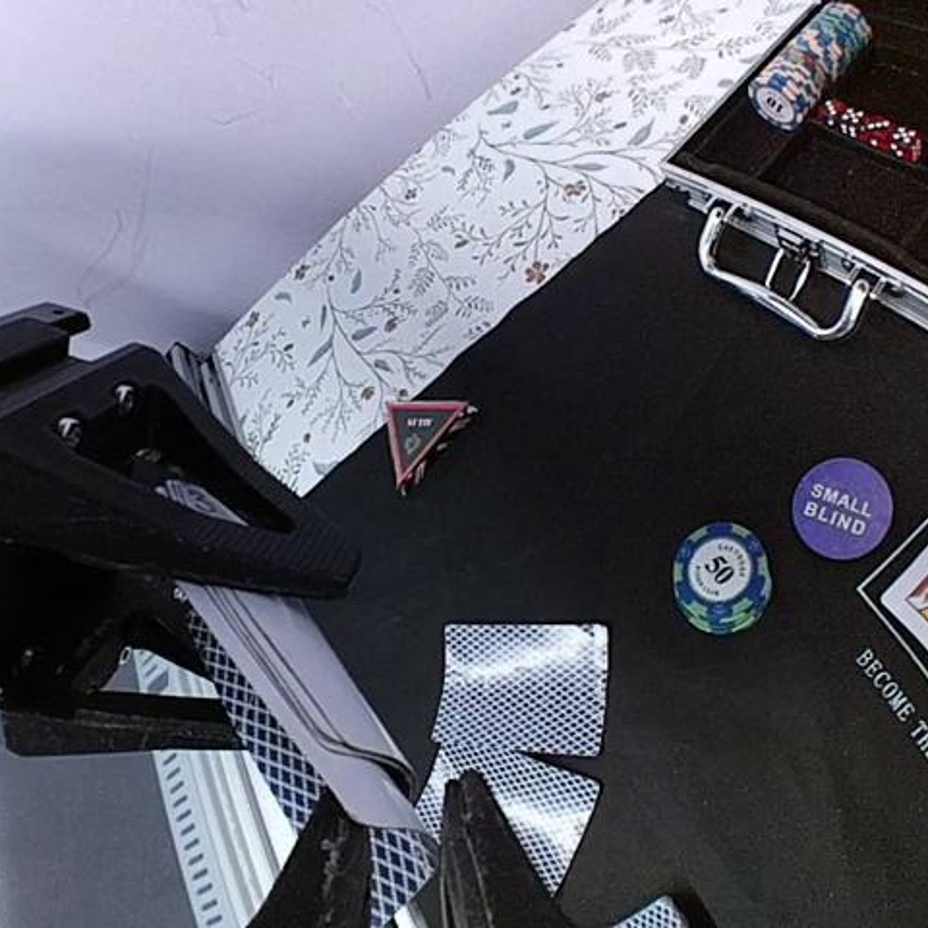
> How far off is the red triangle marker from whoever took this picture? Tell me briefly.
It's roughly 39.7 cm from the lens.
> Report the horizontal and vertical correction that brings the gripper in line with the case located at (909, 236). Tell me briefly.
25.3 cm right and 8.4 cm up should do it.
> Looking down from my wrist, is the red triangle marker off to my left? (yes/no)
no
> 30 cm forward along the gripper axis — would that still leave it short of the case? (yes/no)
no
